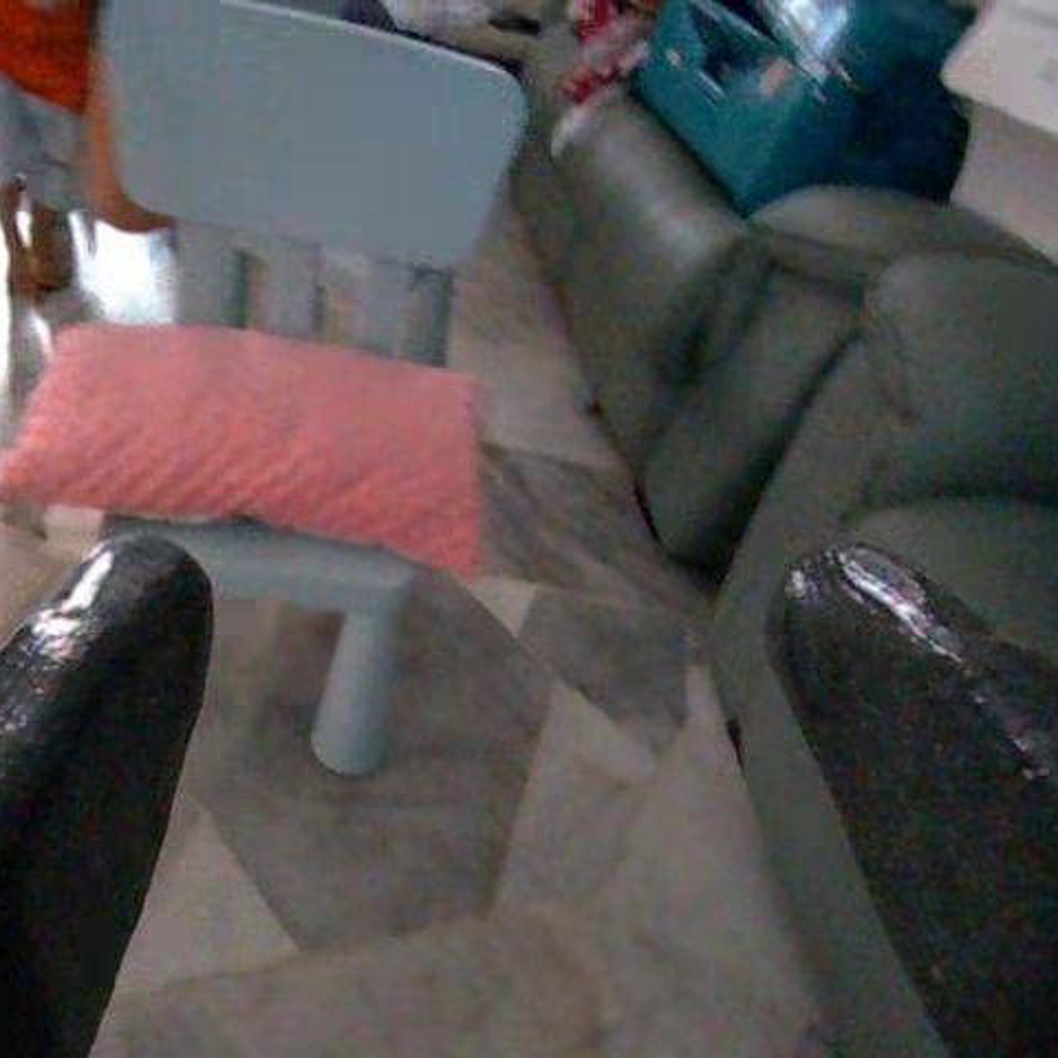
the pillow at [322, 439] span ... 15.1 inches
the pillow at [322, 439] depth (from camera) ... 30.3 inches
